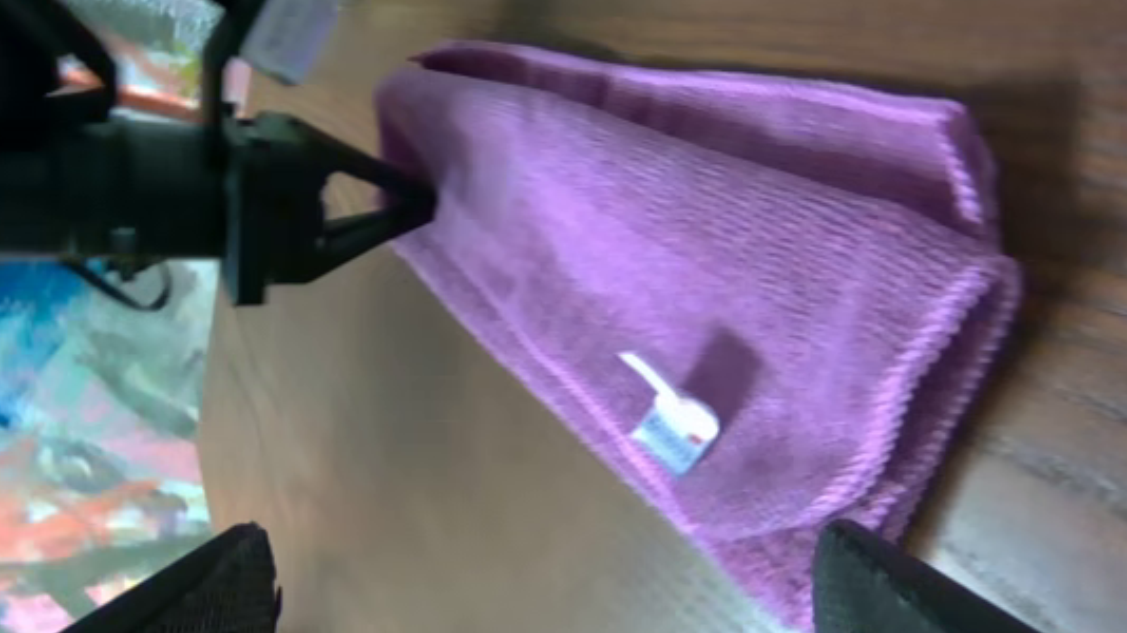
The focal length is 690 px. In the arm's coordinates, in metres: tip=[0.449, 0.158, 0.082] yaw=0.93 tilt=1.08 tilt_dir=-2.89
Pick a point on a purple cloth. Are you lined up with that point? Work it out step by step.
Purple cloth: at (720, 222)
Spot straight below the gripper: (891, 527)
Gap right in the picture ≈ -0.023 m
Gap up in the picture ≈ 0.070 m
Picture right, in the arm's axes = (cos(yaw), sin(yaw)) = (cos(0.93), sin(0.93)) = (0.598, 0.802)
Picture up, in the arm's axes = (-sin(yaw), cos(yaw)) = (-0.802, 0.598)
Move = gap right * picture right + gap up * picture up = -0.023 * (0.598, 0.802) + 0.070 * (-0.802, 0.598) = (-0.070, 0.023) m
New position = tip + move = (0.449, 0.158) + (-0.070, 0.023) = (0.379, 0.181) m
Length of the move = sqrt((-0.070)^2 + 0.023^2) = 0.074 m
Lined up (within 0.02 m)? 0.074 >= 0.02, so no
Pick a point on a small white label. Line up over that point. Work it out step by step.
Small white label: at (674, 433)
Spot straight below the gripper: (891, 527)
Gap right in the picture ≈ -0.045 m
Gap up in the picture ≈ 0.020 m
Picture right, in the arm's axes = (cos(yaw), sin(yaw)) = (cos(0.93), sin(0.93)) = (0.598, 0.802)
Picture up, in the arm's axes = (-sin(yaw), cos(yaw)) = (-0.802, 0.598)
Move = gap right * picture right + gap up * picture up = -0.045 * (0.598, 0.802) + 0.020 * (-0.802, 0.598) = (-0.043, -0.024) m
New position = tip + move = (0.449, 0.158) + (-0.043, -0.024) = (0.406, 0.134) m
Length of the move = sqrt((-0.043)^2 + (-0.024)^2) = 0.049 m
Lined up before moving (within 0.02 m)? 0.049 >= 0.02, so no
